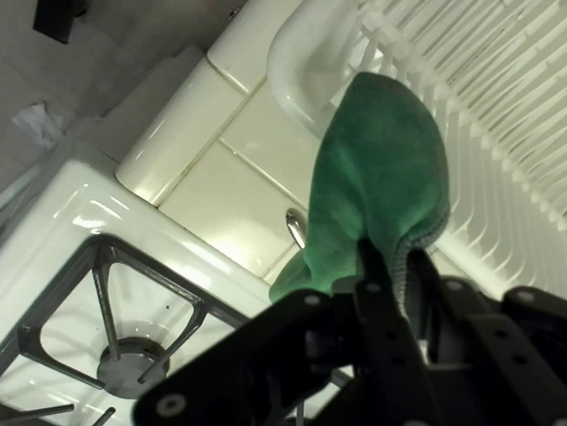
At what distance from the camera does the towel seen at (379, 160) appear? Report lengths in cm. 14.8 cm
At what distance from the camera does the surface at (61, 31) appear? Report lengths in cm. 104.6 cm
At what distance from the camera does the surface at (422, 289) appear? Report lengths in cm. 13.6 cm
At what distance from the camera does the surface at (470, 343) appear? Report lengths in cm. 9.7 cm
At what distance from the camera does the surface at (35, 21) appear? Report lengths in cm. 103.3 cm
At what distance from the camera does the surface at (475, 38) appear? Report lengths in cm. 32.3 cm
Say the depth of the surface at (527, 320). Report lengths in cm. 11.0 cm
